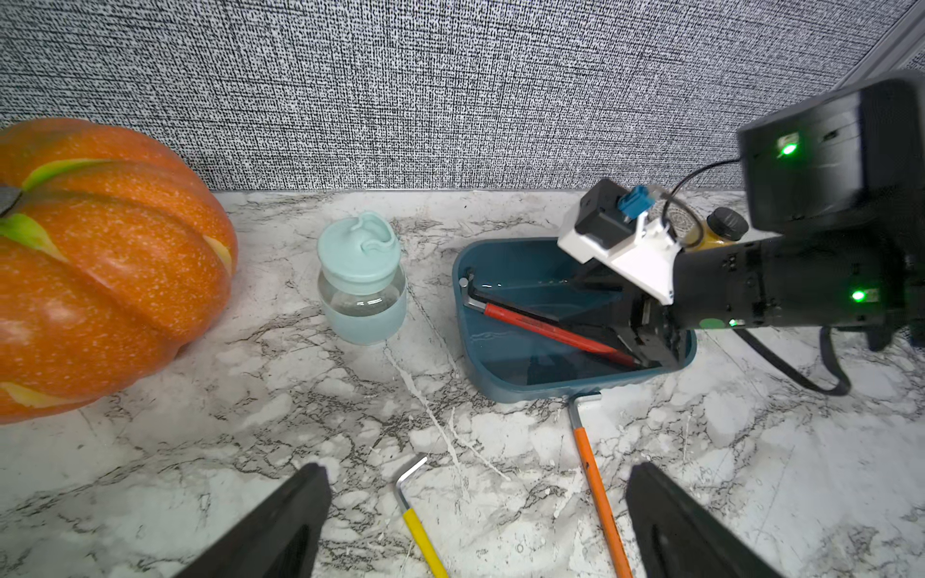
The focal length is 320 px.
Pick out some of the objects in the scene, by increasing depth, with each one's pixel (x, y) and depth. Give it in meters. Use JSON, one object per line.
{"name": "yellow hex key", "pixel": [418, 532], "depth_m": 0.245}
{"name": "glass jar", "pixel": [362, 281], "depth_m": 0.255}
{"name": "orange hex key", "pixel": [604, 506], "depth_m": 0.276}
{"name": "blue plastic bin", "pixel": [507, 363], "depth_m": 0.341}

